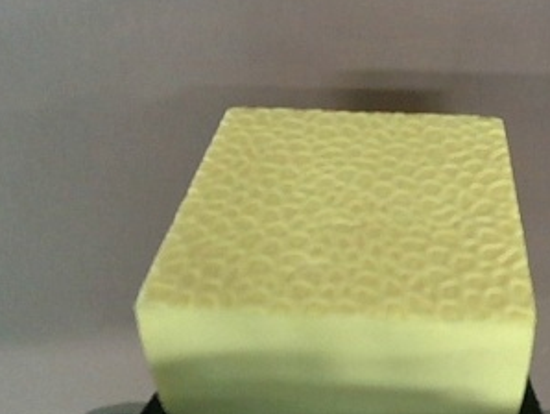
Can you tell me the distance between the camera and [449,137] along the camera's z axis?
140 millimetres

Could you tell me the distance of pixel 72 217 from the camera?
0.217 meters

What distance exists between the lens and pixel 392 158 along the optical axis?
136 millimetres

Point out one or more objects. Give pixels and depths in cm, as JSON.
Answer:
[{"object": "yellow block", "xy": [351, 278], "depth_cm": 11.3}]

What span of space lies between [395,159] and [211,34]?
0.065 m

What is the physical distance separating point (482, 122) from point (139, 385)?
0.521 ft

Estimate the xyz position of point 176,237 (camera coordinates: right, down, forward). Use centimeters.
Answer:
(-1.6, 0.5, 12.4)

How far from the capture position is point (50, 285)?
9.20 inches

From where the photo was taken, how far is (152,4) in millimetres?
174

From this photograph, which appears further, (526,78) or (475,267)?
(526,78)

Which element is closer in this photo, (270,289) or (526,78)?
(270,289)

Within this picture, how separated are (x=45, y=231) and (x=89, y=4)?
0.242 feet

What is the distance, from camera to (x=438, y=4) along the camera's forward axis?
16.2cm

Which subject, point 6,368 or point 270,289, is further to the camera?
point 6,368

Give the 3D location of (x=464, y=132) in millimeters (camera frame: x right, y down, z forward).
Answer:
(38, -15, 141)

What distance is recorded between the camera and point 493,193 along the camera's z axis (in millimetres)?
126

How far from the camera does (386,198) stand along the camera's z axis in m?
0.127
